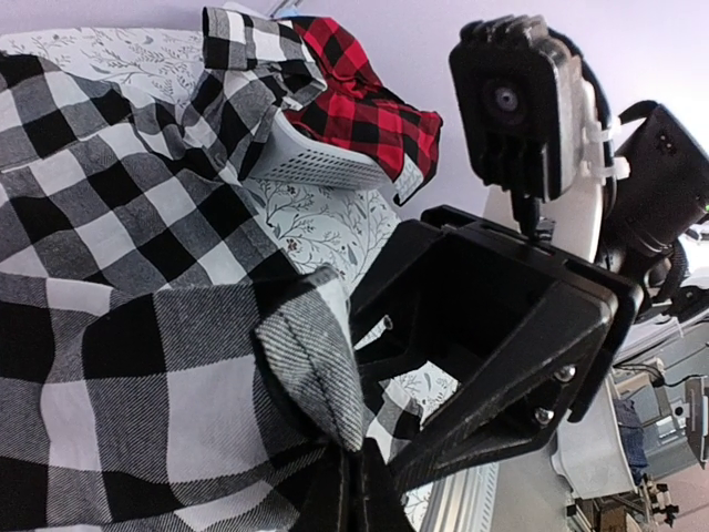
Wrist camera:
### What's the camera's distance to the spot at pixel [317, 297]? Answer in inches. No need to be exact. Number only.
3

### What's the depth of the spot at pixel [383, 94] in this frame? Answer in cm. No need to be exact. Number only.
54

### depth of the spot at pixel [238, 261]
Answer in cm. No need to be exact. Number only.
34

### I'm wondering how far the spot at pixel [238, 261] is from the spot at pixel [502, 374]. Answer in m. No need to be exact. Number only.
0.29

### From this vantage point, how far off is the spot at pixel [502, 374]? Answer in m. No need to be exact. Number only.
0.09

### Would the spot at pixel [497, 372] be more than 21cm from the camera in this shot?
no

